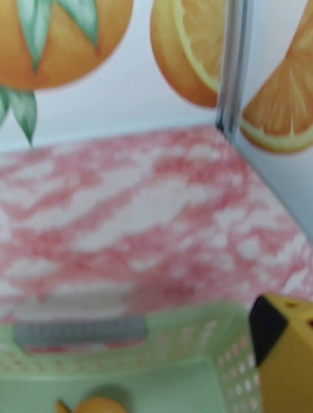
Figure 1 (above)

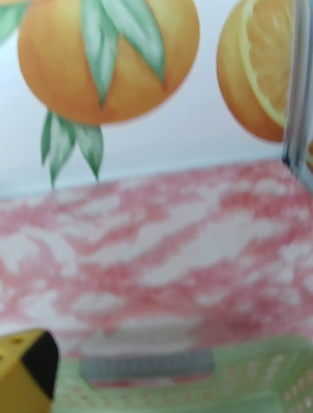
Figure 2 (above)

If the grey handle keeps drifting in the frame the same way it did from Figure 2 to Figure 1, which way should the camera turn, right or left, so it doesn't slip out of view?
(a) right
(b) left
(b) left
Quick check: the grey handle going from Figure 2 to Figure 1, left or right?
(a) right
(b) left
(b) left
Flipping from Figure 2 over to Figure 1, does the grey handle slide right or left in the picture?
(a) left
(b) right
(a) left
